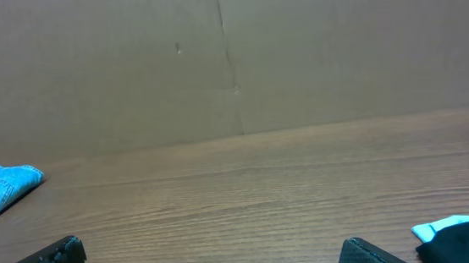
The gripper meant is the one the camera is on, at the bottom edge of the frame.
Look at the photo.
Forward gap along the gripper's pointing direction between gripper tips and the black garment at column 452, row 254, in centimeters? around 10.8 centimeters
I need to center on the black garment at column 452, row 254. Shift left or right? right
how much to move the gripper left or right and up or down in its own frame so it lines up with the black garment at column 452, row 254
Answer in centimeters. 20.9 centimeters to the right / 11.0 centimeters down
